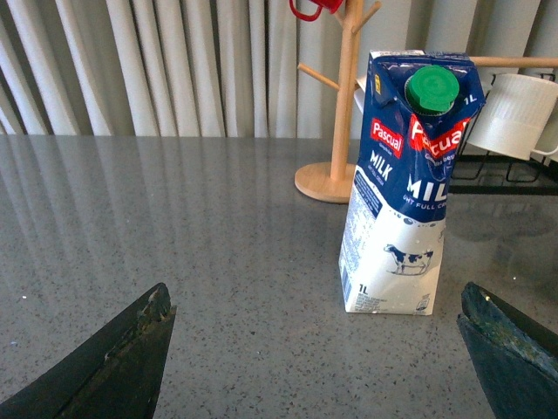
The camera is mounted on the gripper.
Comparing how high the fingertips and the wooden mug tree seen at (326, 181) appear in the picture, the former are lower.
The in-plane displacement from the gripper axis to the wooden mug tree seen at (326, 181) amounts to 62 millimeters to the right and 145 millimeters down.
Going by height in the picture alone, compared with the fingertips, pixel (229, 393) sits lower.
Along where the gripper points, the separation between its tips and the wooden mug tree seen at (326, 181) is 393 millimeters.
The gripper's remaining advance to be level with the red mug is 411 millimeters.
